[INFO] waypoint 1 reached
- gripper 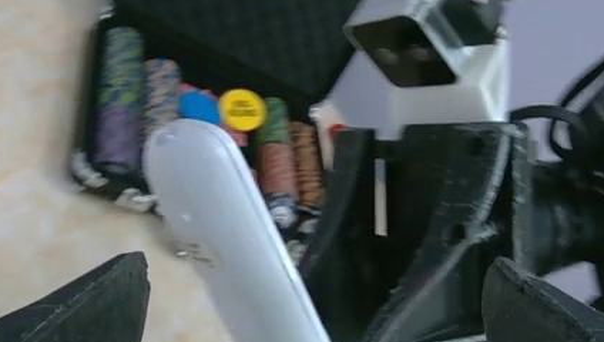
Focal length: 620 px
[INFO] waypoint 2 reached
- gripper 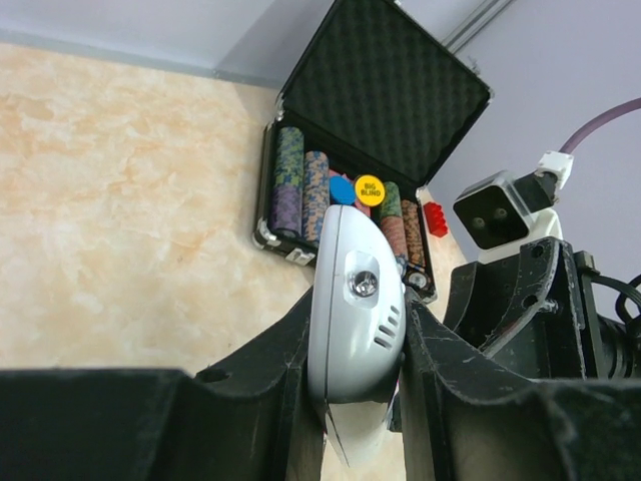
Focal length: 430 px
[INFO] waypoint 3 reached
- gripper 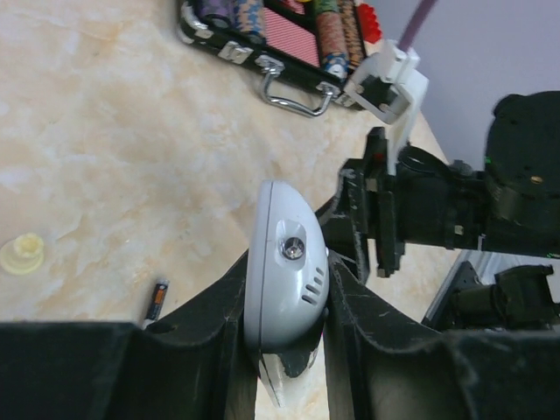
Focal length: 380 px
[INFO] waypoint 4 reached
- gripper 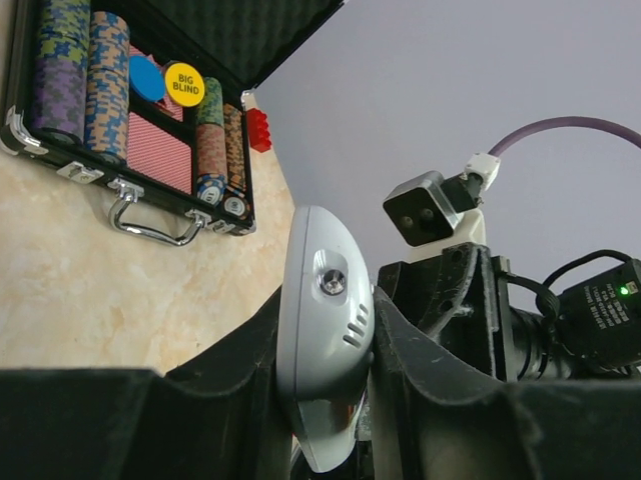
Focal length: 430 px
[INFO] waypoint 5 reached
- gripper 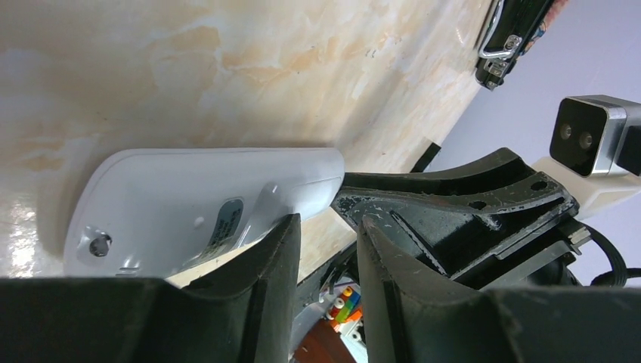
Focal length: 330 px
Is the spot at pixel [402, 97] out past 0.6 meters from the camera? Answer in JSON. {"value": false}
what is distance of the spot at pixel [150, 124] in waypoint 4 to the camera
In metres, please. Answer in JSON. {"value_m": 0.462}
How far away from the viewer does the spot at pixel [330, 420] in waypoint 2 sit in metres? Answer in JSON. {"value_m": 0.094}
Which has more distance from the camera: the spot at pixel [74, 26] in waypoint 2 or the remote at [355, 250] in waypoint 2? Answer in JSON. {"value": "spot at pixel [74, 26] in waypoint 2"}
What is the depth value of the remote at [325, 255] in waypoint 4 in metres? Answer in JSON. {"value_m": 0.098}
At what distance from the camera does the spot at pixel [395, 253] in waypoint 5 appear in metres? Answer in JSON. {"value_m": 0.097}
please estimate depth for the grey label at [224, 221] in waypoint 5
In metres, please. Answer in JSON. {"value_m": 0.109}
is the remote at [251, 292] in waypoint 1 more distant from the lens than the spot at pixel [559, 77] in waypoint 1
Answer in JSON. {"value": false}
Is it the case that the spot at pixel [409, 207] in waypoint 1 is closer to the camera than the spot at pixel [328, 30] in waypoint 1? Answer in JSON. {"value": true}
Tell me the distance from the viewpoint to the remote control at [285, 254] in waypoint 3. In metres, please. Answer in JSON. {"value_m": 0.088}
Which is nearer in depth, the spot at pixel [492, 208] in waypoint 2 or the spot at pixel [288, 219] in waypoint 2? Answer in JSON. {"value": "spot at pixel [492, 208] in waypoint 2"}
